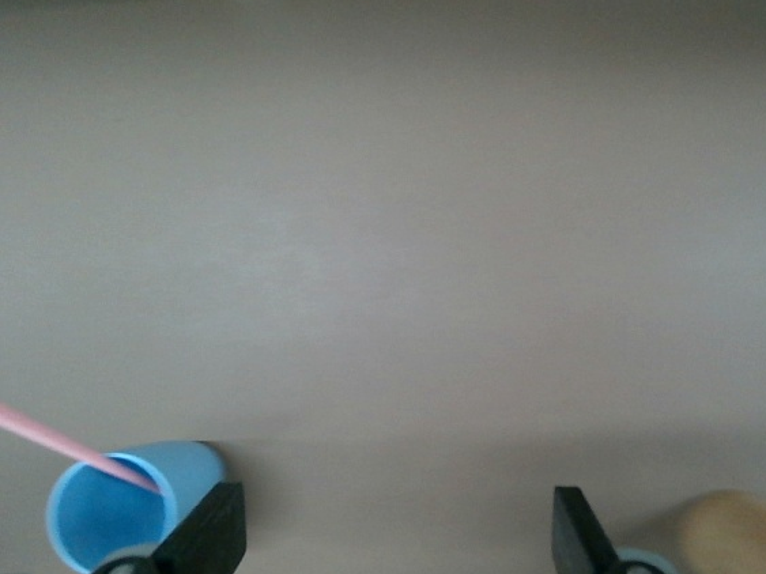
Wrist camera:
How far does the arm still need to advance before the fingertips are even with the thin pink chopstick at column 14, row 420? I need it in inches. 4.2 inches
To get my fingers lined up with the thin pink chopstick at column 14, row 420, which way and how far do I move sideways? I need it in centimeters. left 20.8 centimeters
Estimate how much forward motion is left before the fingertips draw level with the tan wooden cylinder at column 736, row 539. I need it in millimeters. 184 millimeters
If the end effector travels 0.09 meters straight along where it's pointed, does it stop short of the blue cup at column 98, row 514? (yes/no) yes
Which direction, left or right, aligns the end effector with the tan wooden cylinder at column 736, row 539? right
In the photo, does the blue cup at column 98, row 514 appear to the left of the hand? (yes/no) yes
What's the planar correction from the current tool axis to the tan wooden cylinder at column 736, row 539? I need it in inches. right 8.6 inches, then down 4.9 inches
